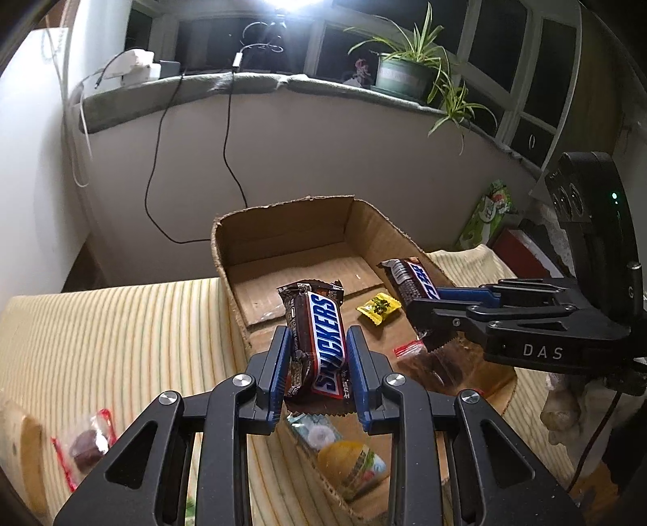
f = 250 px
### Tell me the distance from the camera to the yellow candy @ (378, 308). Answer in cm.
23.1 centimetres

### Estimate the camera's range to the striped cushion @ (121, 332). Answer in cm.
16.9 centimetres

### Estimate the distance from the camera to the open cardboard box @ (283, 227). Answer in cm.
25.7 centimetres

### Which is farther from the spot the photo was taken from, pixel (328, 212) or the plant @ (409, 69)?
The plant @ (409, 69)

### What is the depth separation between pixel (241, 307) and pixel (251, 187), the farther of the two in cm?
28.1 centimetres

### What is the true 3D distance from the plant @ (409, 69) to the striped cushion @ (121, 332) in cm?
69.7 centimetres

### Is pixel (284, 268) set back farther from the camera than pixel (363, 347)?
Yes

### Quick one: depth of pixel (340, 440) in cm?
13.9 centimetres

